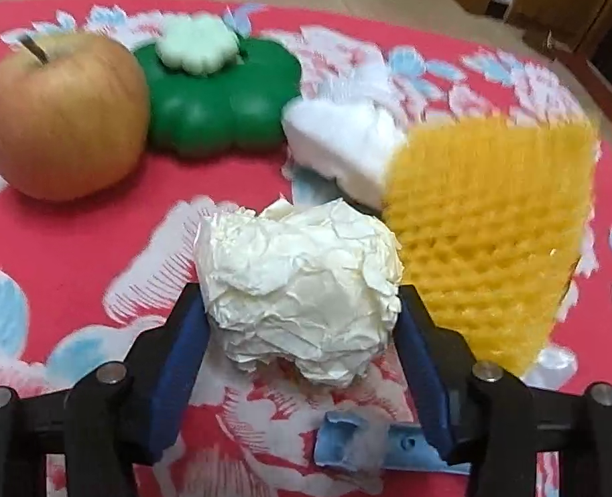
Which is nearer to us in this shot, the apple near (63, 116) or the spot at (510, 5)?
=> apple near (63, 116)
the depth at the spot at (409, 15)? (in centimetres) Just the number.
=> 160.8
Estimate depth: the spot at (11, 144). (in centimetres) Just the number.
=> 10.9
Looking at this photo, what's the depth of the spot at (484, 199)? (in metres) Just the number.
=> 0.126
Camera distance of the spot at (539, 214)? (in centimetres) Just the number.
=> 11.0
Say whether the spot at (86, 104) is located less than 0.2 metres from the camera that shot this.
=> yes
